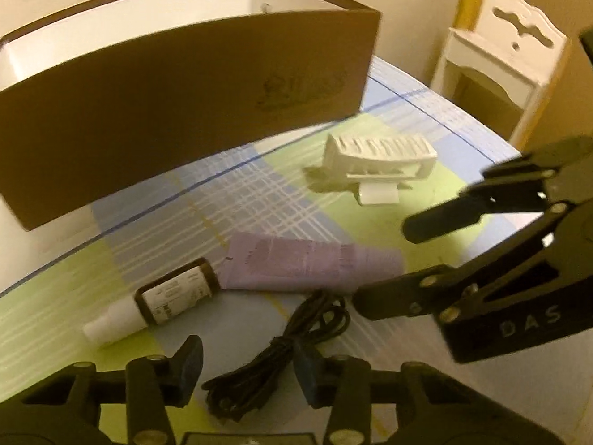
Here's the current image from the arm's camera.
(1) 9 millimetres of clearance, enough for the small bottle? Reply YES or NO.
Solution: NO
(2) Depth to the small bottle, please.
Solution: 182 millimetres
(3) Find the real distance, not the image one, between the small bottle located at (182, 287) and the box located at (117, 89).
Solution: 134 millimetres
